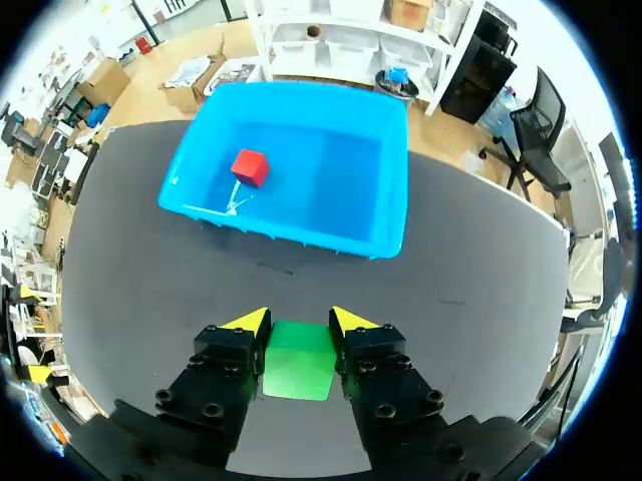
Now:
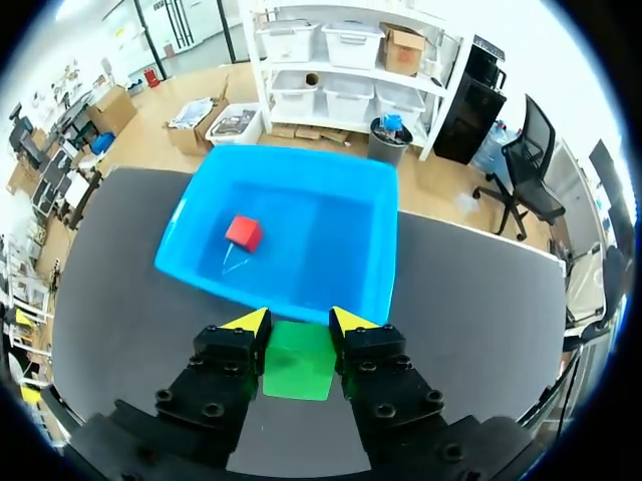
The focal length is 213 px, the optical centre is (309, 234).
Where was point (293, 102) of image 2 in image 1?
[294, 54]
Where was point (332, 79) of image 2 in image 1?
[334, 32]
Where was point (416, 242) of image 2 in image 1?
[425, 181]
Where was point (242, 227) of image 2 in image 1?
[248, 161]
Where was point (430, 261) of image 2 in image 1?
[440, 201]
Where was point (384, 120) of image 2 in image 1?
[389, 73]
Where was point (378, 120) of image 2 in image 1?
[383, 73]
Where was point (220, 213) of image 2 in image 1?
[224, 153]
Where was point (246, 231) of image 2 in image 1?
[252, 165]
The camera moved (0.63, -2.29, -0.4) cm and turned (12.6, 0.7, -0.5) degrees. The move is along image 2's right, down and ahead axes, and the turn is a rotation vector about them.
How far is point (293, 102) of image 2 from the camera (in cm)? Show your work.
In image 1: (294, 54)
Lens distortion: too large to triangulate
Depth by eye ≈ 114.1 cm
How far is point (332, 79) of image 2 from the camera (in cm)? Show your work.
In image 1: (334, 32)
Lens distortion: too large to triangulate
Depth by eye ≈ 103.5 cm
